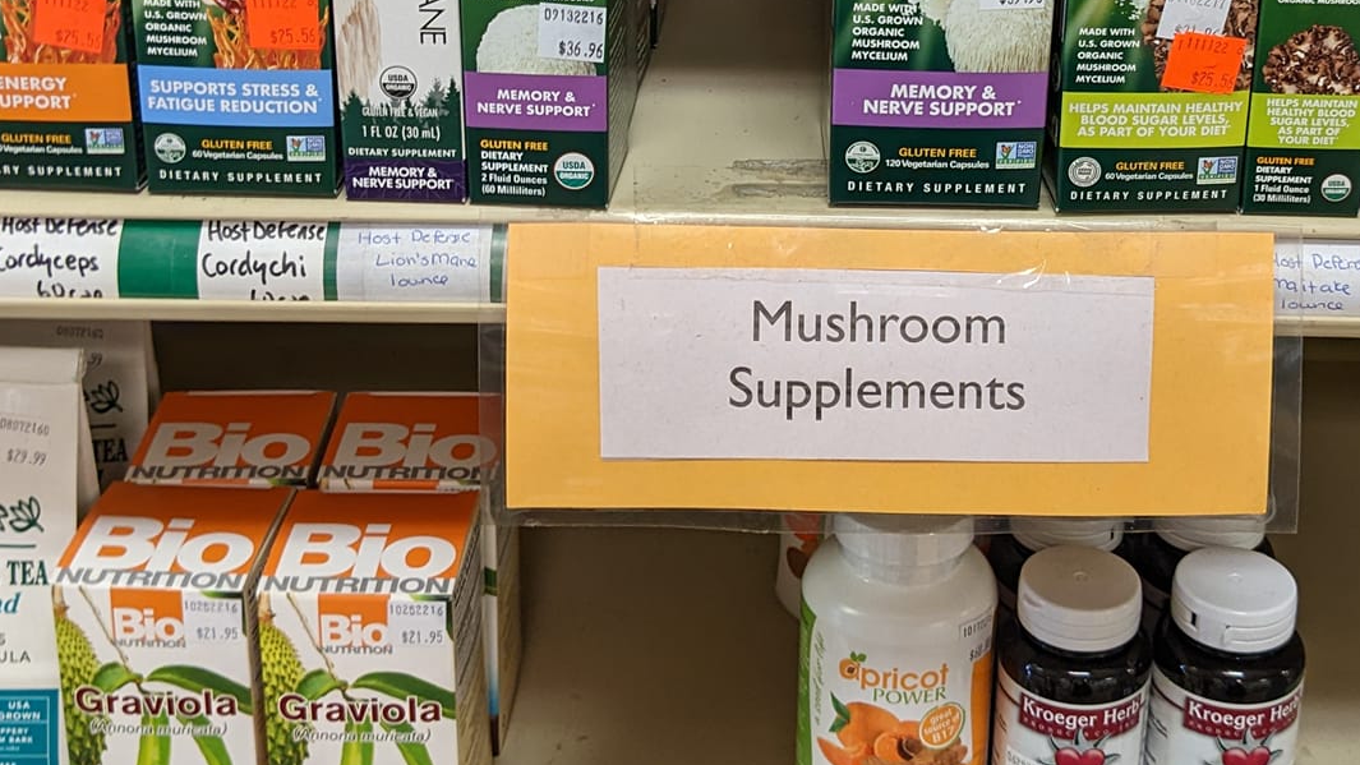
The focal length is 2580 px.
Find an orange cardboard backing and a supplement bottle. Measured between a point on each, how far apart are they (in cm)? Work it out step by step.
Orange cardboard backing: pixel (1179, 391), depth ≈ 73.5 cm
Supplement bottle: pixel (893, 691), depth ≈ 78.3 cm
Difference across the image ≈ 12.6 cm
Depth difference = 78.3 - 73.5 = 4.8 cm
Total distance = √(difference across the image² + depth difference²) = √(12.6² + 4.8²) = 13.5 cm
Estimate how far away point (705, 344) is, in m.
0.73
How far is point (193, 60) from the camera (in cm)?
73.0
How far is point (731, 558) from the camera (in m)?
0.96
